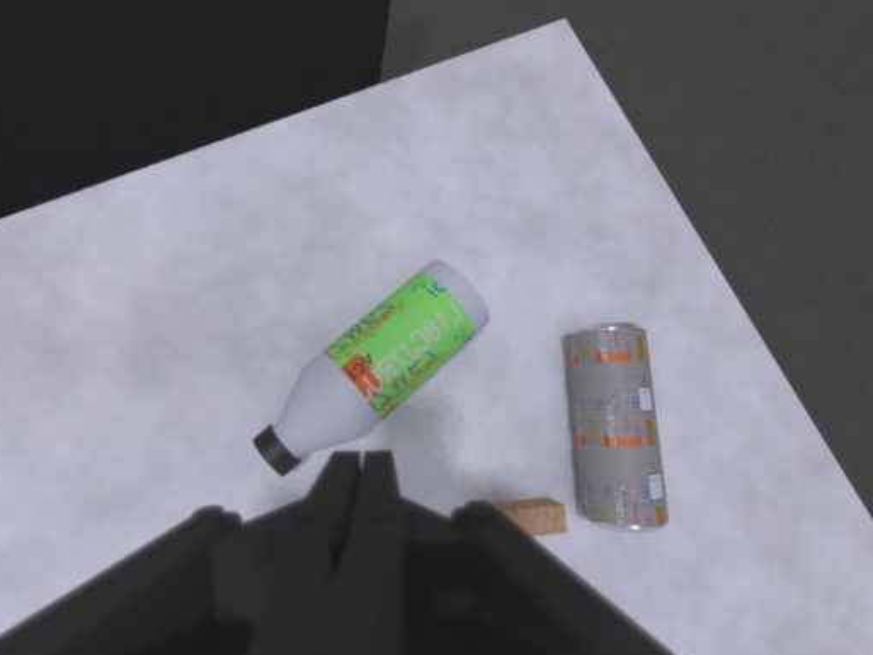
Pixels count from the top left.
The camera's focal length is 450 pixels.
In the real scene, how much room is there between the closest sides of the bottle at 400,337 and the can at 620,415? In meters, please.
0.065 metres
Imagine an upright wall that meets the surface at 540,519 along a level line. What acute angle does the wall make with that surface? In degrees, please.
90°
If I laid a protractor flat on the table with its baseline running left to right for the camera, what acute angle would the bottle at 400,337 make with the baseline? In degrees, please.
42°
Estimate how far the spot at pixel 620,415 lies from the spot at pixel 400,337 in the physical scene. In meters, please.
0.153 metres
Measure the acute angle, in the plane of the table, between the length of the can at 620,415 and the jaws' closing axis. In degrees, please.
90°
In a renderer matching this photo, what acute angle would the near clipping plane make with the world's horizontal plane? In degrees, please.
16°
